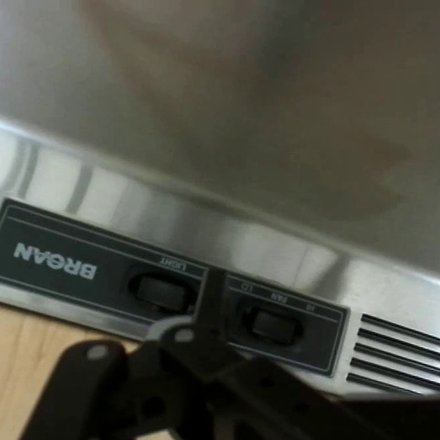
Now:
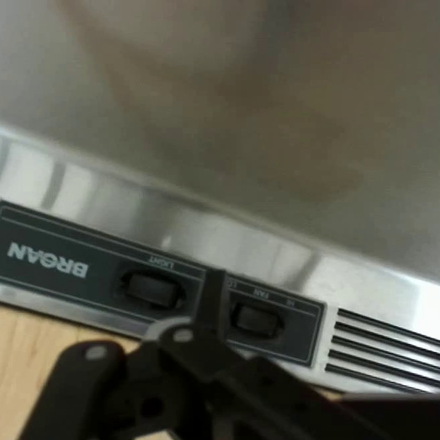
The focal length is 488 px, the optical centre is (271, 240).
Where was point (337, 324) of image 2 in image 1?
[360, 331]
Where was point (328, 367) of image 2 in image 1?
[349, 376]
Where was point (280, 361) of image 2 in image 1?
[294, 368]
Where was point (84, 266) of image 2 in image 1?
[92, 267]
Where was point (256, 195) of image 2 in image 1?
[274, 193]
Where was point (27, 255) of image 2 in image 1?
[34, 256]
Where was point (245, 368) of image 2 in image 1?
on the gripper
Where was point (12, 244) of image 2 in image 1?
[19, 245]
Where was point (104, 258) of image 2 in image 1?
[114, 260]
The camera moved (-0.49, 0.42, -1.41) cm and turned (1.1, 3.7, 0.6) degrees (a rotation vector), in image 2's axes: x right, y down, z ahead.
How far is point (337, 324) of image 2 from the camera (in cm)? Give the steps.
Same point in image 1: (360, 331)
Lens distortion: small
With the camera's turn undone = (360, 331) rotated by (-1.1, -3.7, -0.6) degrees = (329, 339)
Disparity in y = 339 - 324 = 15 px
Pixels from centre = 339 - 240 = 99 px
Depth = (focal length * move down - pixels from centre * move ahead) / disparity = (488 * 0.42 - 99 * (-1.41)) / 15 = (204.96 - (-139.59)) / 15 = 344.55 / 15 = 23.0 cm
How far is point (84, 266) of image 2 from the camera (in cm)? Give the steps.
Same point in image 1: (92, 267)
Lens distortion: small
With the camera's turn undone = (92, 267) rotated by (-1.1, -3.7, -0.6) degrees = (55, 279)
Disparity in x = 55 - 84 = -29 px
Pixels from centre = 55 - 271 = -216 px
Depth = (focal length * move right - pixels from centre * move ahead) / disparity = (488 * (-0.49) - (-216) * (-1.41)) / (-29) = (-239.12 - 304.56) / (-29) = -543.68 / (-29) = 18.7 cm
